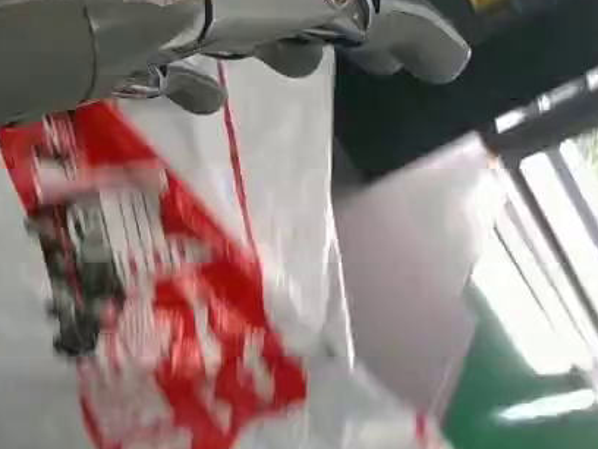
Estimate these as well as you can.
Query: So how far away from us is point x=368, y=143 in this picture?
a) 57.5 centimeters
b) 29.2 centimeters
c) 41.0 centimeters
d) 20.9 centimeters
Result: c
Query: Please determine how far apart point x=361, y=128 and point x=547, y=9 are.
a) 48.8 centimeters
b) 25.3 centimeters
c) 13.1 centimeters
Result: c
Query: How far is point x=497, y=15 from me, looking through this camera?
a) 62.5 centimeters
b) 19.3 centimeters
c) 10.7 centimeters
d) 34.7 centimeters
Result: d
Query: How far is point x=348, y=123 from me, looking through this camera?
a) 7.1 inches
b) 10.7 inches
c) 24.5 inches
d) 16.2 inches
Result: d
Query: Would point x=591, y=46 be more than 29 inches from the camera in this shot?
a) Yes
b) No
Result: b
